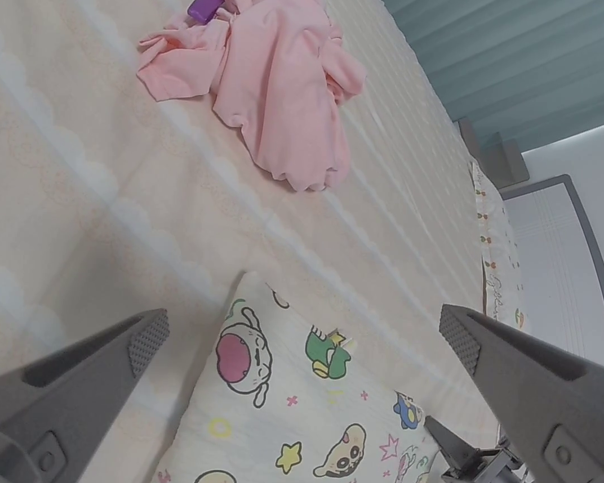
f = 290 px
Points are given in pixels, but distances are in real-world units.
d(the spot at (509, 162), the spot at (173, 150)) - 1.756 m
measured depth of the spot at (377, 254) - 0.364 m
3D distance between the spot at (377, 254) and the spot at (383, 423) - 0.191 m
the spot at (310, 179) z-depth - 0.238 m
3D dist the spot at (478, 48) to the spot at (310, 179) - 1.449 m
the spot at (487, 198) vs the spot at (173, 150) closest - the spot at (173, 150)
